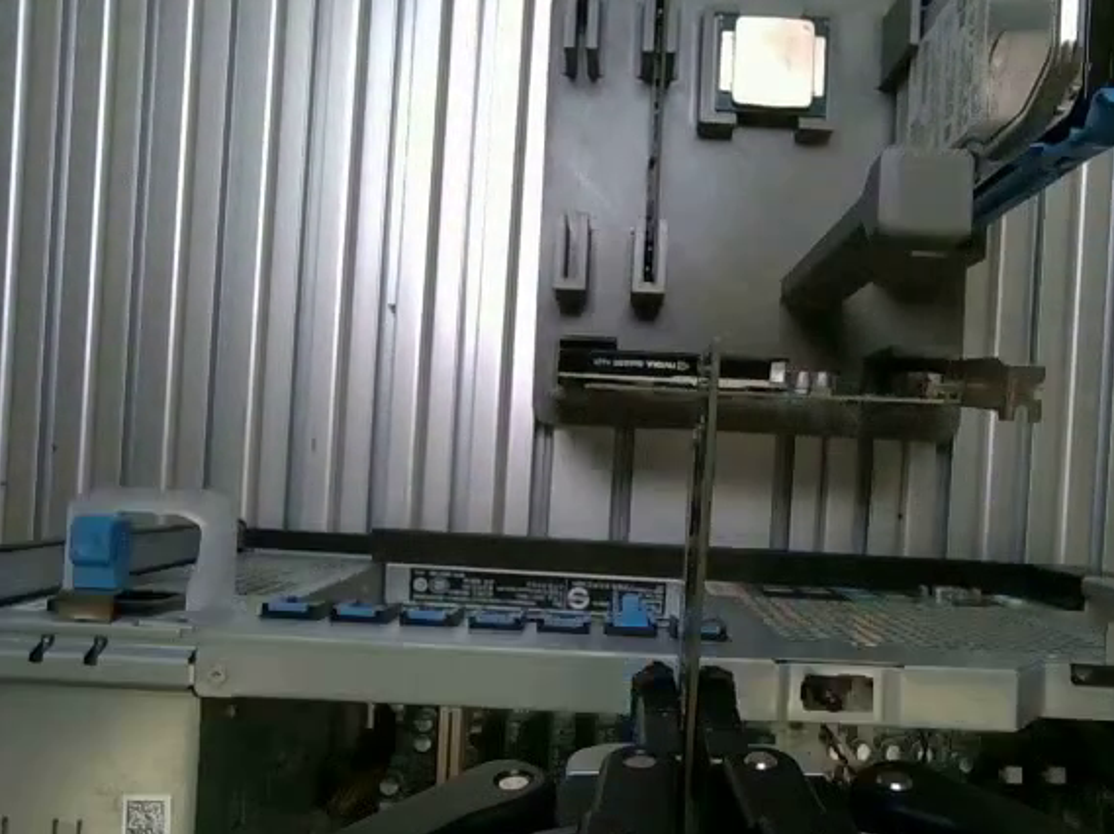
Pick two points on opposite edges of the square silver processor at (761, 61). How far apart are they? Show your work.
Real size ≈ 4.7 cm
Edges: (722, 59), (823, 65)
Size in the image = √((823 - 722)² + (65 - 59)²) = 101 px
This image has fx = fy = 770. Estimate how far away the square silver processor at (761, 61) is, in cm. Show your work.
Depth = focal length × real size / size in the image = 770 × 4.7 / 101 = 35.8 cm
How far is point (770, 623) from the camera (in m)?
0.266
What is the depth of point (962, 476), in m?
0.381
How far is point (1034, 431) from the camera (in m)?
0.384
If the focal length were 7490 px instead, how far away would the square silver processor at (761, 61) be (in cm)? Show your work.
Depth = focal length × real size / size in the image = 7490 × 4.7 / 101 = 348.5 cm
